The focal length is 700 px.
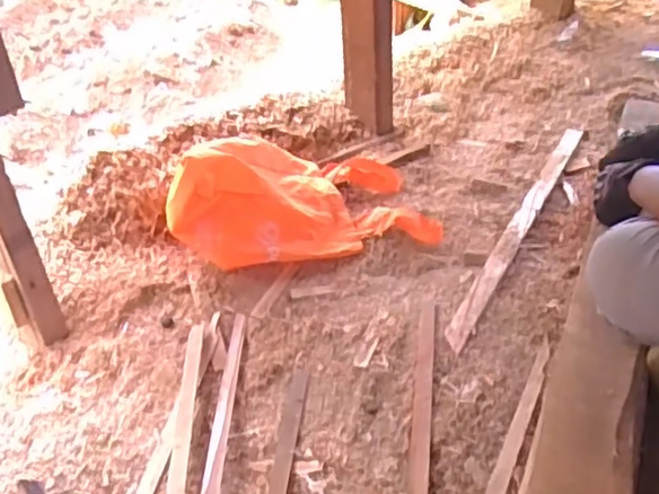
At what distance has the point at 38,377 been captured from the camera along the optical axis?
1.131 meters

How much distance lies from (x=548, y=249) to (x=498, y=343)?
27.8 centimetres

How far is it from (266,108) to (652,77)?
0.944 meters

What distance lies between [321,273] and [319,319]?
0.436 ft

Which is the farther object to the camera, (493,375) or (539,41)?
(539,41)

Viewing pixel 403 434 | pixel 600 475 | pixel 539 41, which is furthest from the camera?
pixel 539 41

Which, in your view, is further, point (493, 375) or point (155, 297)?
point (155, 297)

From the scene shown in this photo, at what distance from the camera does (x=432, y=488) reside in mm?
874

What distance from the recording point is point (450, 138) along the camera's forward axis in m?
1.658

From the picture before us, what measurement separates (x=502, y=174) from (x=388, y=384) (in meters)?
0.655

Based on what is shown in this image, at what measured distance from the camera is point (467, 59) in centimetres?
190.5

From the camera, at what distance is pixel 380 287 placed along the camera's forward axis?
49.60 inches

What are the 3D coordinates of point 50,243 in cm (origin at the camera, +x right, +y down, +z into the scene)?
(-51.7, -0.7, 129.7)

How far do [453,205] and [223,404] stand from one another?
2.155 ft

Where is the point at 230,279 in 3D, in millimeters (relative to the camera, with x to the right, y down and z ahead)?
(-180, 58, 1274)

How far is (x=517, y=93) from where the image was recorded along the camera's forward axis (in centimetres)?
180.3

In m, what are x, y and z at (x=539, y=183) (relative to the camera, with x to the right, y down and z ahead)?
(0.432, -0.131, 1.439)

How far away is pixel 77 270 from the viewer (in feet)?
4.136

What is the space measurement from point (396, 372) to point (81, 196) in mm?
678

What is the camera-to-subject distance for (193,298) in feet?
4.030

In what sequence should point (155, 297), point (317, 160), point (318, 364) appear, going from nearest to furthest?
1. point (318, 364)
2. point (155, 297)
3. point (317, 160)

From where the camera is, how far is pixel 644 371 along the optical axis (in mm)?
929

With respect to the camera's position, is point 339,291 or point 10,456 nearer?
point 10,456
